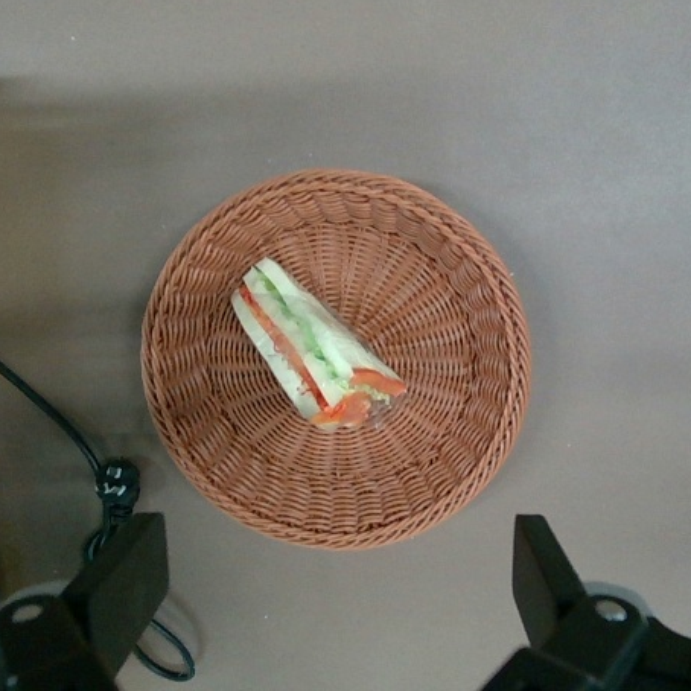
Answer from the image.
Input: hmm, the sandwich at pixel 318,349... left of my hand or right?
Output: left
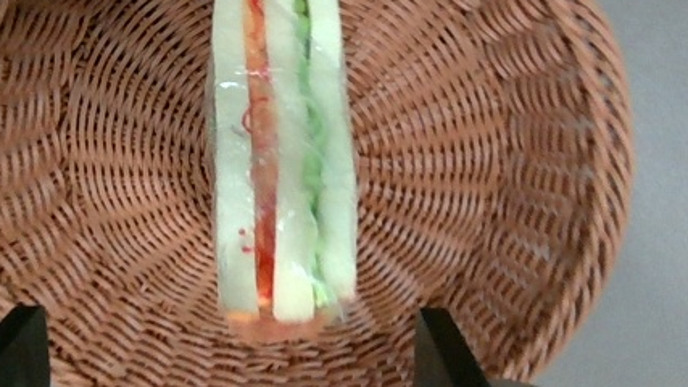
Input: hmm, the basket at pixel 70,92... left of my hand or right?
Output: left
